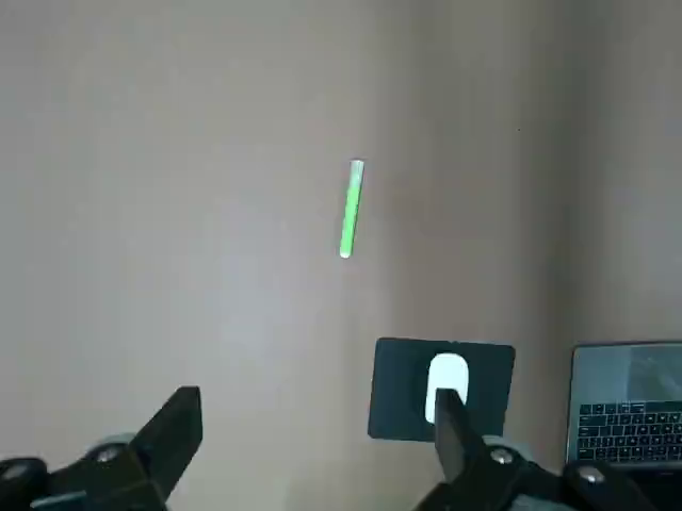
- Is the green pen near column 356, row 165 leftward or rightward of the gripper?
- Right.
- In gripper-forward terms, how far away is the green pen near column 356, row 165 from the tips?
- 426 millimeters.
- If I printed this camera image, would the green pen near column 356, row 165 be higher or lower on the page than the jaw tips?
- Higher.
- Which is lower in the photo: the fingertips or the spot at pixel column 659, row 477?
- The spot at pixel column 659, row 477.
